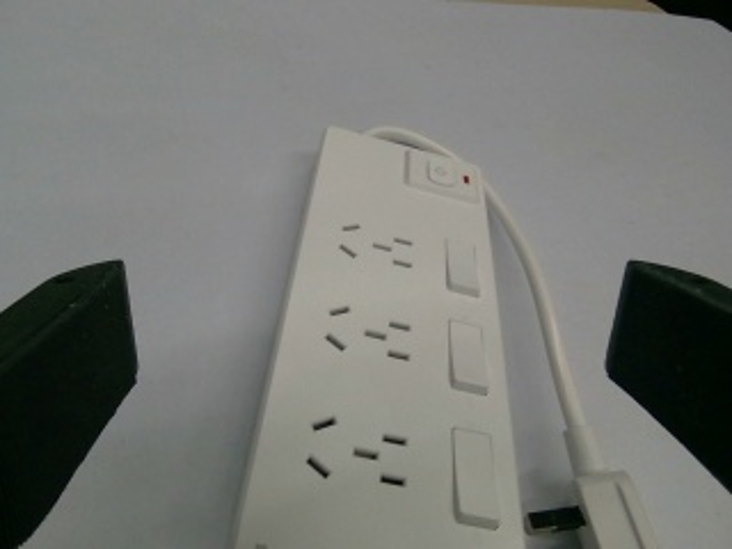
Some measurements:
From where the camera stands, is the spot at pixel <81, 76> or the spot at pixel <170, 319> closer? spot at pixel <170, 319>
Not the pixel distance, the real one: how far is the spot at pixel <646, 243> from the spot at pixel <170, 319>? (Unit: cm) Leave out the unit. 27.7
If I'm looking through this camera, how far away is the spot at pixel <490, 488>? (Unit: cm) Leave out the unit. 15.7
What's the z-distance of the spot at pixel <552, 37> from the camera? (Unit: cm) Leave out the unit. 47.7
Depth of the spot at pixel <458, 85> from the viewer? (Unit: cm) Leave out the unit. 37.2
